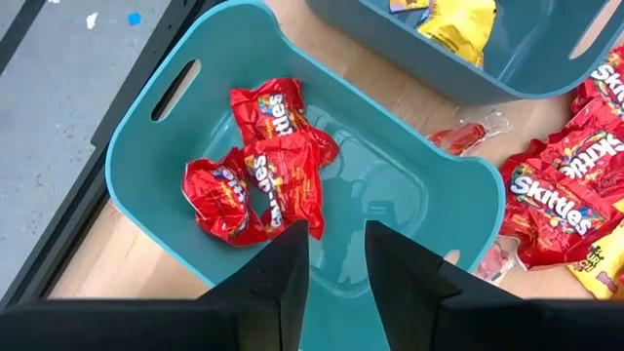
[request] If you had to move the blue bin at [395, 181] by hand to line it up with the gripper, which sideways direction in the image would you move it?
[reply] left
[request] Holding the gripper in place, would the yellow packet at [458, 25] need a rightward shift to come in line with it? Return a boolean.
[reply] false
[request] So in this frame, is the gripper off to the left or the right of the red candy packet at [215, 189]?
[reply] right
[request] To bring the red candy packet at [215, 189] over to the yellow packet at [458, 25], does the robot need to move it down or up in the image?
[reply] up
